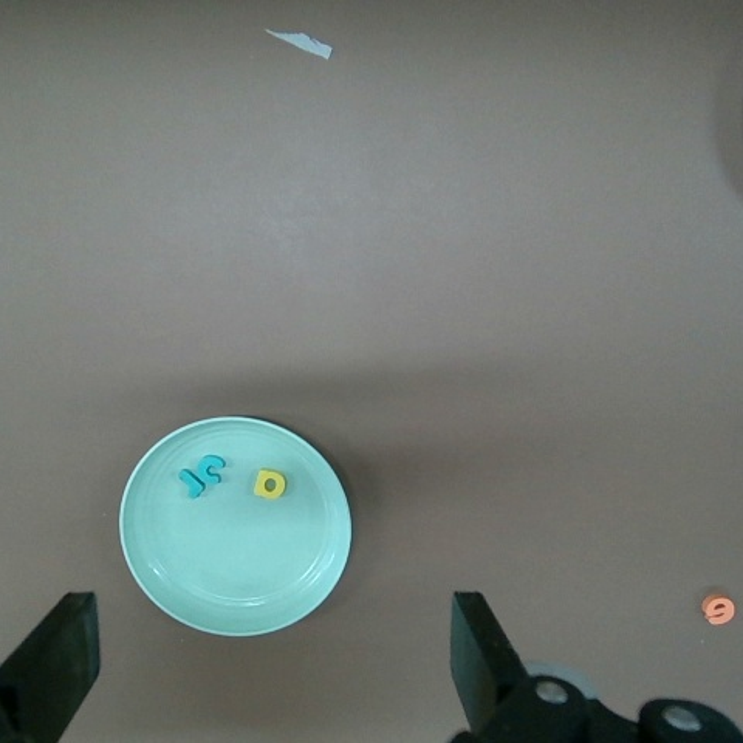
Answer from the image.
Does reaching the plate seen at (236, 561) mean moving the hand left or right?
left
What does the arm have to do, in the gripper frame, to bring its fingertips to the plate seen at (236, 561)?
left by 60mm, down by 133mm, forward by 361mm
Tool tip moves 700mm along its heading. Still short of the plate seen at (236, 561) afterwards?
no
